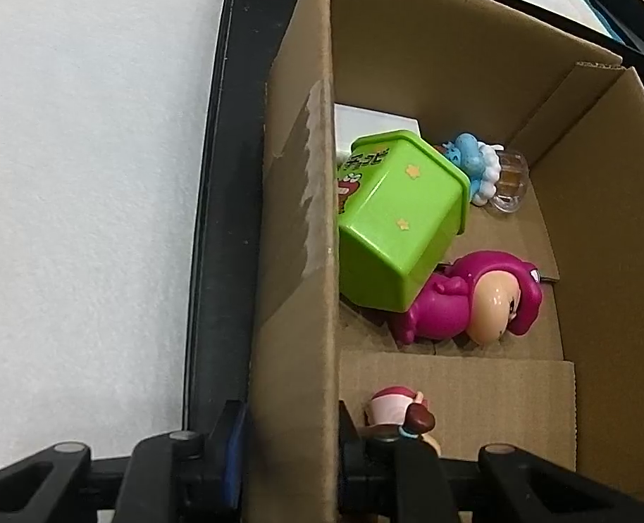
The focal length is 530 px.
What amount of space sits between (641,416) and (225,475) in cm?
18.5

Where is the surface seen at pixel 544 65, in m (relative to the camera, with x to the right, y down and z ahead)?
(0.103, -0.091, 0.215)

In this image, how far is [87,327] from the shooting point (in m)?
0.19

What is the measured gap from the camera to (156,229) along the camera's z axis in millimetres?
220

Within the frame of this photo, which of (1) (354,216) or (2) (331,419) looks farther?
(1) (354,216)

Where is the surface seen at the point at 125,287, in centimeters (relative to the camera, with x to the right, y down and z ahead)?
(-8.0, 1.0, 20.5)

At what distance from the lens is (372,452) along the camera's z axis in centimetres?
10.6

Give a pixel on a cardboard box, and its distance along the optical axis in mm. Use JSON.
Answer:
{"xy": [640, 270], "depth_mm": 202}

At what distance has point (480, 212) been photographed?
0.839ft

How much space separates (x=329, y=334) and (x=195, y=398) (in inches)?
3.84

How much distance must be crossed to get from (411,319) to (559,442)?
0.325 feet

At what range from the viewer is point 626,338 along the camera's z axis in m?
0.20

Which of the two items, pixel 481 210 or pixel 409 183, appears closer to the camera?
pixel 409 183

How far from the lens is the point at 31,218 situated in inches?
8.09

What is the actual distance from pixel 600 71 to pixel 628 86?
1.5 centimetres

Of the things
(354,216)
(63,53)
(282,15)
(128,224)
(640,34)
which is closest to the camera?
(354,216)

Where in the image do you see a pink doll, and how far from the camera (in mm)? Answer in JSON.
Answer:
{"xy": [478, 302], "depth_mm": 203}

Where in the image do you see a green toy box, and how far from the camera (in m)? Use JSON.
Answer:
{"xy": [397, 217], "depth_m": 0.181}

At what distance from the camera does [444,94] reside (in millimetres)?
235

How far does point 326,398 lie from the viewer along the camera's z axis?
0.11 metres
